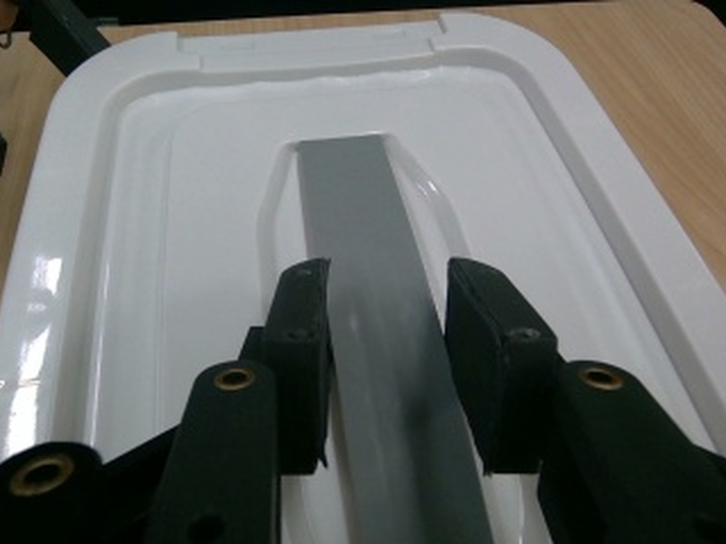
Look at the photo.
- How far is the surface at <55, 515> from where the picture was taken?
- 4.8 cm
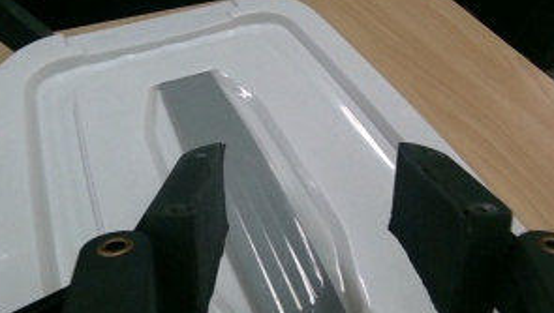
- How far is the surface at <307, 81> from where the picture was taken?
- 20.4 cm
